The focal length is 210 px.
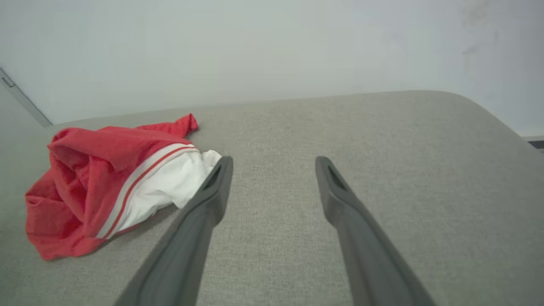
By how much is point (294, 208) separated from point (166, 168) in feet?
0.51

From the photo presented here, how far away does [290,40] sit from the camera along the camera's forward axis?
522mm

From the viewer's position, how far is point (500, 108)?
0.60m

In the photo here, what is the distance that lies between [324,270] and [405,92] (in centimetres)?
41.5

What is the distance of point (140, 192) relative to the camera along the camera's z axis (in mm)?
232

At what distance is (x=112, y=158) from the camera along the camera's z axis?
0.21 m

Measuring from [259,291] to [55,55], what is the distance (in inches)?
33.68

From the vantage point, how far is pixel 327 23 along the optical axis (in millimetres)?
493

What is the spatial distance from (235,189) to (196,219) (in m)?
0.20

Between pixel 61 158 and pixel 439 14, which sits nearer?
pixel 61 158

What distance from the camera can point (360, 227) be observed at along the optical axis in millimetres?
69

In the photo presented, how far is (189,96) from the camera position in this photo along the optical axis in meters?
0.64

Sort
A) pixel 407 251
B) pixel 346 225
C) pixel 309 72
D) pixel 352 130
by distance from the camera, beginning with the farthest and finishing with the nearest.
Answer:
pixel 309 72 → pixel 352 130 → pixel 407 251 → pixel 346 225

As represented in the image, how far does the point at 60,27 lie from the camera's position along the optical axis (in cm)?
53.4

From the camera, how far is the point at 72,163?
0.664 ft

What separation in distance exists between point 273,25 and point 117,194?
1.596 ft

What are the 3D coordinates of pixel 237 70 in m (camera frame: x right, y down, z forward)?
(-0.093, -0.225, 0.582)

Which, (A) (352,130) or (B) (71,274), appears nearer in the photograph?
(B) (71,274)

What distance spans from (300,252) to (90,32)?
29.56 inches

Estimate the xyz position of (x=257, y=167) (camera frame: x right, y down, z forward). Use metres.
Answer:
(-0.018, 0.023, 0.290)

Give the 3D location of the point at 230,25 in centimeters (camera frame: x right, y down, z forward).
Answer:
(-9.8, -31.1, 51.0)

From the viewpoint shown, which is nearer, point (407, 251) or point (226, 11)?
point (407, 251)

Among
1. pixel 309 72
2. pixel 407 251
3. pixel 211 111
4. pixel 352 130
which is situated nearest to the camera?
pixel 407 251
